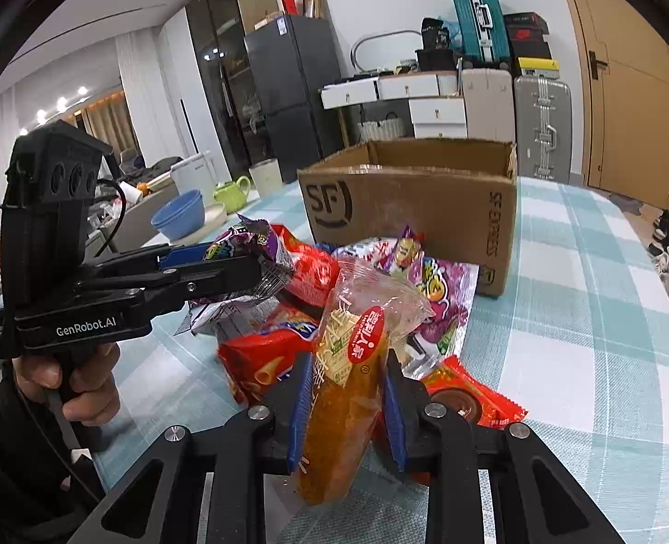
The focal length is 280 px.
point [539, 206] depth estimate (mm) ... 392
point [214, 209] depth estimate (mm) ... 912
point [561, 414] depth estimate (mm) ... 136
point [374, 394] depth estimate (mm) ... 112
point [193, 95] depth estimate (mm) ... 3055
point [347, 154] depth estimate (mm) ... 377
